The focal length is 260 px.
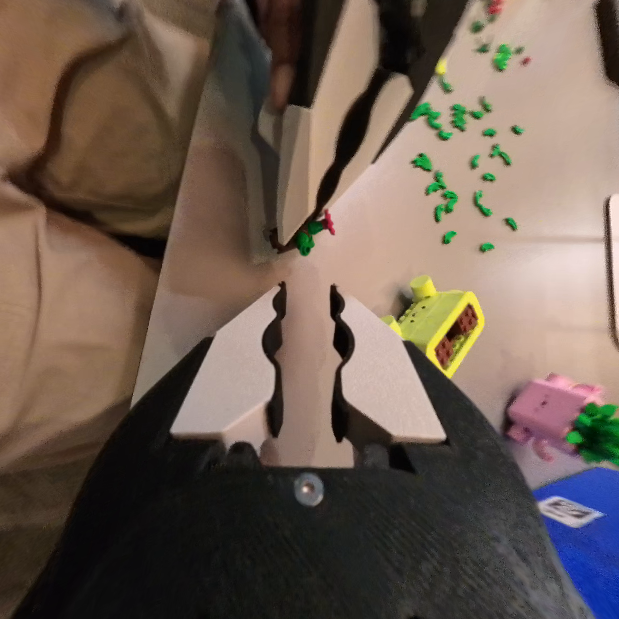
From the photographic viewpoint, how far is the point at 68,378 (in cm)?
17.7

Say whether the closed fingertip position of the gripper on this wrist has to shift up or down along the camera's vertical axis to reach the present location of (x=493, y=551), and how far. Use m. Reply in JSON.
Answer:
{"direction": "down", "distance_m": 0.054}

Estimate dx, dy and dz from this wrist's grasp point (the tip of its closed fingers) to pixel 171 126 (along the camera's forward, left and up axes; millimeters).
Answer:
(82, 125, 151)

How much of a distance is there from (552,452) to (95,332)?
16.88 inches

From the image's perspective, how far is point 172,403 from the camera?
7.0 cm

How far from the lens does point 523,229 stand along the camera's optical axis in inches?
11.41

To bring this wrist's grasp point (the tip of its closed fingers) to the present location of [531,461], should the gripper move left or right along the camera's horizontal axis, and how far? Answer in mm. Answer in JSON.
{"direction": "right", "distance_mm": 216}

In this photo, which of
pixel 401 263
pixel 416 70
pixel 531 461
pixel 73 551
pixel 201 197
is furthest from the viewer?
pixel 531 461

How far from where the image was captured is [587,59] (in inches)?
15.22

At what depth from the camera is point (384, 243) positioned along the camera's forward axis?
0.715 ft

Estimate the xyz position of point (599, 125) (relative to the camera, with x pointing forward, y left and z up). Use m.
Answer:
(0.382, -0.427, 0.270)

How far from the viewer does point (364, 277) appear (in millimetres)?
207

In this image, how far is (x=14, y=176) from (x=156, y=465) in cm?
27.7

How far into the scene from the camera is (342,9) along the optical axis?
9.3 cm

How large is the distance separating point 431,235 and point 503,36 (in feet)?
0.962

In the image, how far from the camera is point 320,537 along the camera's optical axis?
0.044 metres

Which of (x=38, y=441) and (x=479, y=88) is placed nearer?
(x=38, y=441)

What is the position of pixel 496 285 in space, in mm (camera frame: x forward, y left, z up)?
(263, -189, 24)

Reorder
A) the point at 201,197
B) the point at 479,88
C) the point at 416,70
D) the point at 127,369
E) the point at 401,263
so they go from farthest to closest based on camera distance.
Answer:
the point at 479,88
the point at 401,263
the point at 127,369
the point at 201,197
the point at 416,70

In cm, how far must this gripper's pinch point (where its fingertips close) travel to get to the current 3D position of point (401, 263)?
10.7

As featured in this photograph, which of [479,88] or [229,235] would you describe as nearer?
[229,235]

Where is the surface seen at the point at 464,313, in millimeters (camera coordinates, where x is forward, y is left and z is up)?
(184, -110, -3)

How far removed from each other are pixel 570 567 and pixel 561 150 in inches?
17.18

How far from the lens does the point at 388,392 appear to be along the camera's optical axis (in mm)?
74

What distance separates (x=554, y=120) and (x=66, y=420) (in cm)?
60.5

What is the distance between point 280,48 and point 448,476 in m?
0.167

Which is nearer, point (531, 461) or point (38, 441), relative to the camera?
point (38, 441)
